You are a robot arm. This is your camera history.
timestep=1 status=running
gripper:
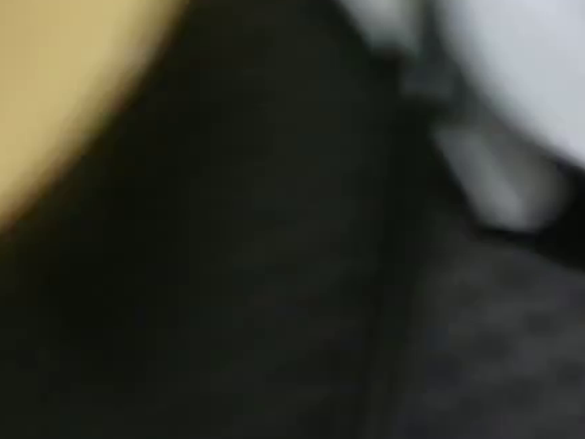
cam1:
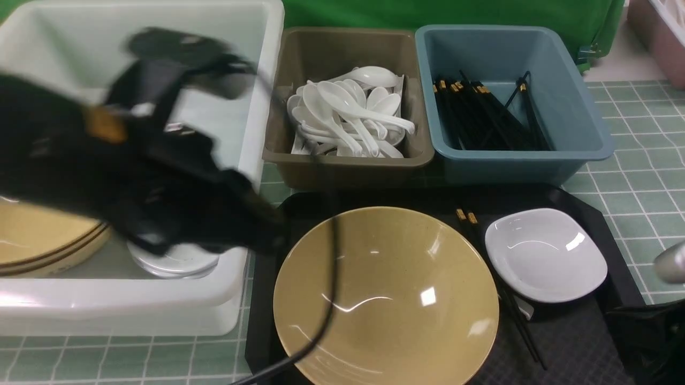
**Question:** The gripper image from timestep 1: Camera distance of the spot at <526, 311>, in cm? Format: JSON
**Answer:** {"result_cm": 24.8}

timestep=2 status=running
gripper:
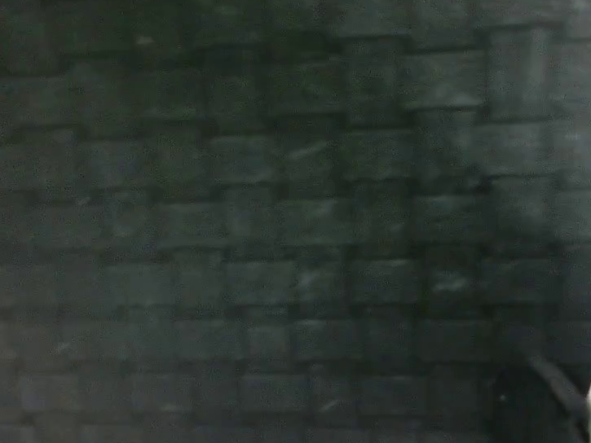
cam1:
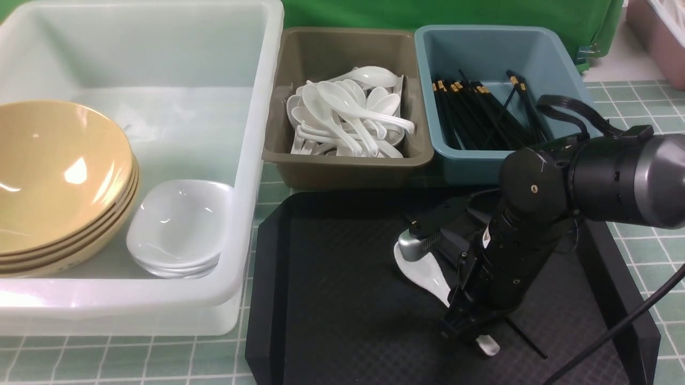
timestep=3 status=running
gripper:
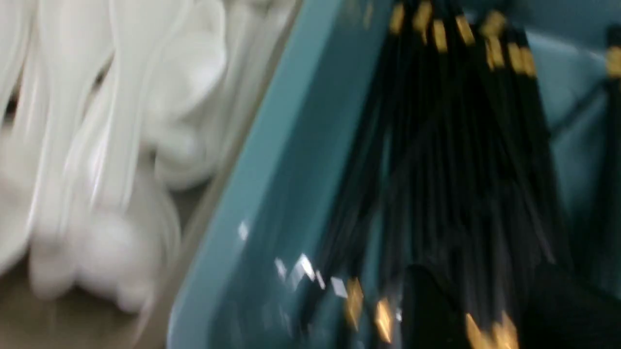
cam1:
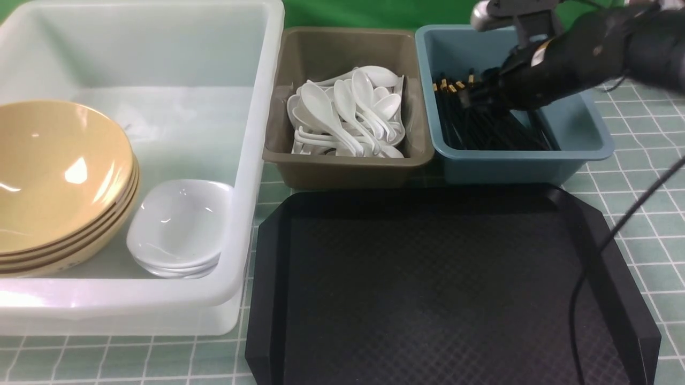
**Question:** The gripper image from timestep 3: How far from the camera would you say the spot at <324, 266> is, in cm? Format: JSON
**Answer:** {"result_cm": 22.9}

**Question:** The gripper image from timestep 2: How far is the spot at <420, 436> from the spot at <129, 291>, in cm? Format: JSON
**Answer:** {"result_cm": 5.6}

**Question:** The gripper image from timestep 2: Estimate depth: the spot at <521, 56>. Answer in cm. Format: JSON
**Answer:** {"result_cm": 10.4}

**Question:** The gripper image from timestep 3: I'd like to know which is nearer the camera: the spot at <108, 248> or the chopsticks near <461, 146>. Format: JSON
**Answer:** {"result": "spot at <108, 248>"}

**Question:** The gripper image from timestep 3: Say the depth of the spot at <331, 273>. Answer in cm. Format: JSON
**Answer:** {"result_cm": 22.8}

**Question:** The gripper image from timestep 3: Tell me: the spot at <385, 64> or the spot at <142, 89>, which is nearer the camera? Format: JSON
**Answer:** {"result": "spot at <142, 89>"}

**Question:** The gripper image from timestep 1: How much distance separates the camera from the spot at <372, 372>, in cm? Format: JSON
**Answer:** {"result_cm": 24.7}

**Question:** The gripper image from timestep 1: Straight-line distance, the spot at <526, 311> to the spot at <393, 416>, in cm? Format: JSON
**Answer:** {"result_cm": 3.4}

